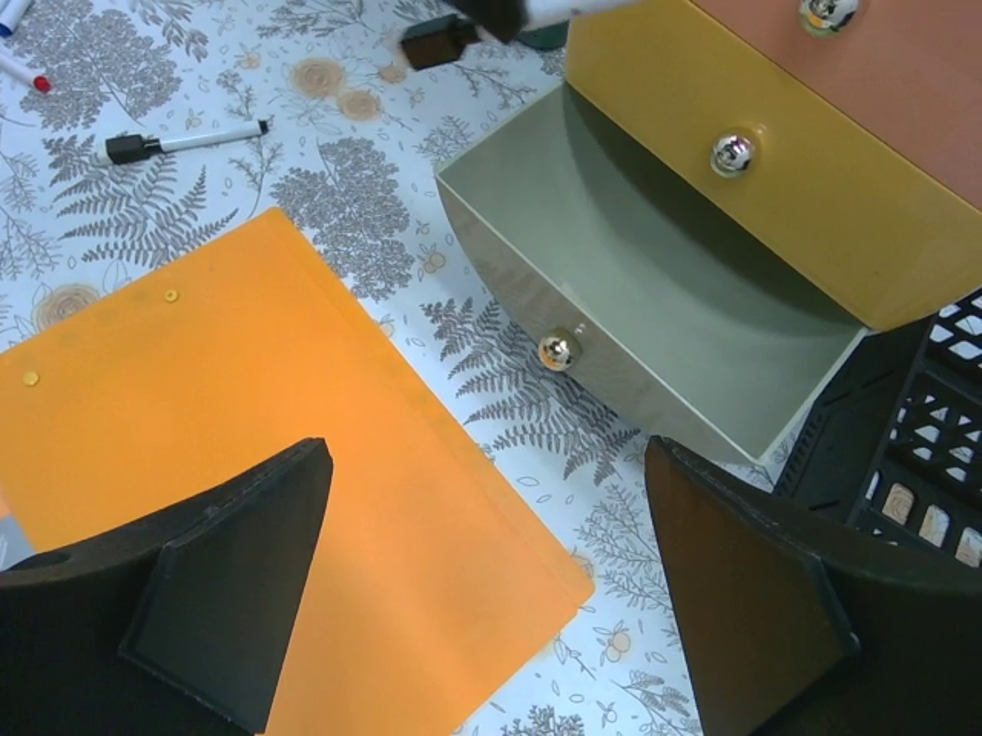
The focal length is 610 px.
I need to center on the orange folder @ column 237, row 353. Shift left or right?
left

Lateral offset direction of the orange drawer @ column 901, row 69 relative to the TCP: left or right?
right

The orange drawer @ column 901, row 69 is how far from the camera in inches? Number only.
8.4

